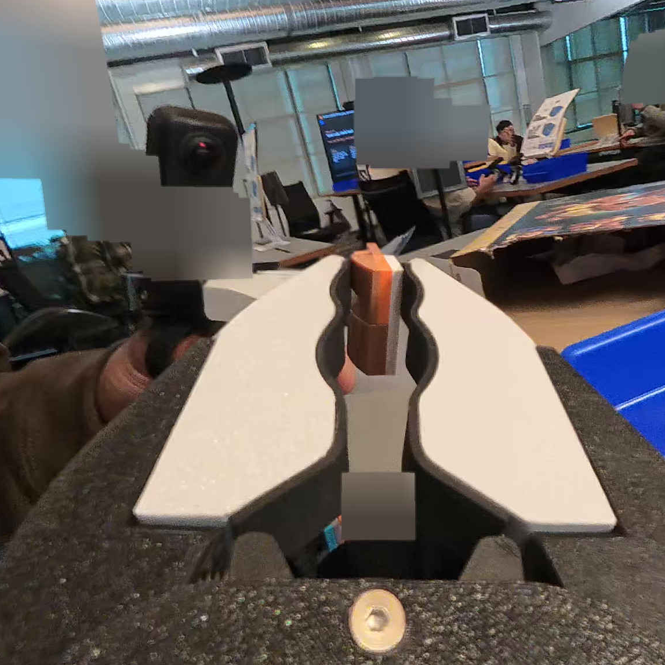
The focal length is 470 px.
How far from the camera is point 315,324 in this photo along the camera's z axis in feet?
0.329

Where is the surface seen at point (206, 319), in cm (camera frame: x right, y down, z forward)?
(-4.9, -0.7, 19.2)

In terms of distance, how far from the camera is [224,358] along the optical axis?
9.3 centimetres

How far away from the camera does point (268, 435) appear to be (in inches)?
3.06

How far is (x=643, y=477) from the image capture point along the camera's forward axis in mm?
68

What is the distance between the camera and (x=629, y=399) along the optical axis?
15.3 cm

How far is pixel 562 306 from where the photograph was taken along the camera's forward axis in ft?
1.439

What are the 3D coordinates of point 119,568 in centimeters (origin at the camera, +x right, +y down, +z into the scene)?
(-2.5, 2.8, 6.3)

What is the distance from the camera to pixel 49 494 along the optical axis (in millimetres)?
73

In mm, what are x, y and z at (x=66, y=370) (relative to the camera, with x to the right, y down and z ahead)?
(-155, 20, 299)

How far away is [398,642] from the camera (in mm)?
52

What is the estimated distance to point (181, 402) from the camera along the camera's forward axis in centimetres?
8.5
